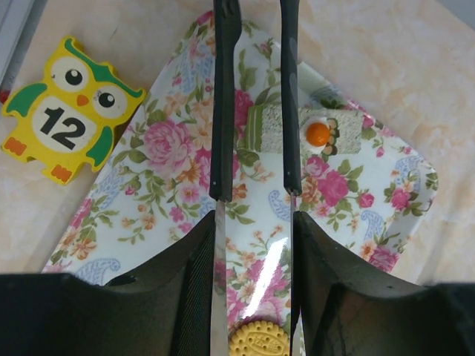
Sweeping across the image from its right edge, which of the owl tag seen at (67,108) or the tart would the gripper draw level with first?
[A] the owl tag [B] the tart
B

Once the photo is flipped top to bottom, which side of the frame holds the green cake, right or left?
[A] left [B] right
B

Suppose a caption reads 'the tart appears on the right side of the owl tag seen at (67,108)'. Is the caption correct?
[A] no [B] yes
B

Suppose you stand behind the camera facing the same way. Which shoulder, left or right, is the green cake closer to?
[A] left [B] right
B

